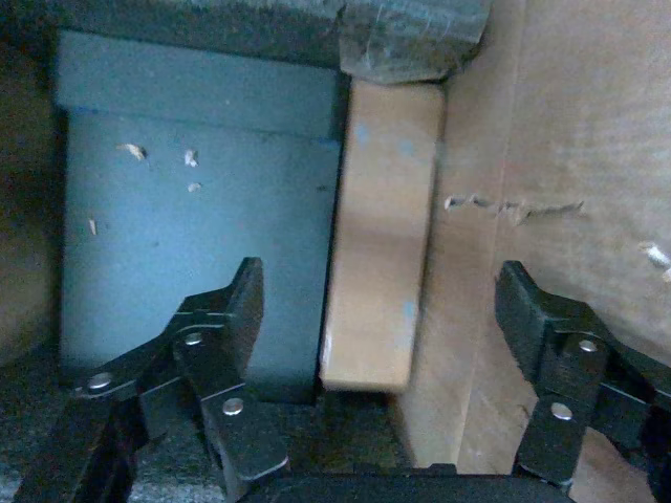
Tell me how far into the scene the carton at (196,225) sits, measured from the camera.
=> 0.316 meters
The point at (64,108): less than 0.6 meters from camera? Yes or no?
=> yes
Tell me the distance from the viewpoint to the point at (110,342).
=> 0.328 meters
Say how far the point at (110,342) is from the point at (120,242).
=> 0.072 meters
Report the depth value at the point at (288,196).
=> 0.315 meters
